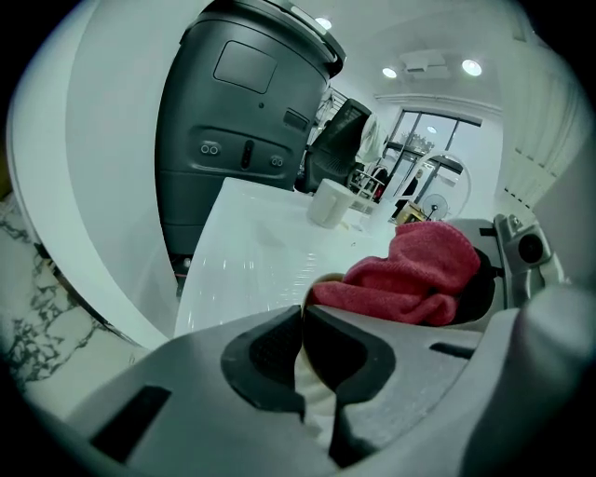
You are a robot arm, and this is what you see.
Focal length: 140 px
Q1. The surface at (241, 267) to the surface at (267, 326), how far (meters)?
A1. 0.091

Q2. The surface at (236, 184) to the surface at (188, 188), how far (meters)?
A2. 0.211

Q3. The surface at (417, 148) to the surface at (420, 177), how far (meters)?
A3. 1.457

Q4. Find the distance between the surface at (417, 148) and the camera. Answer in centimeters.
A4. 363.2

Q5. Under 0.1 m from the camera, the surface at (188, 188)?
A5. No

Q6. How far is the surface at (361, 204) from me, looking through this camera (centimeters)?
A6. 330.1

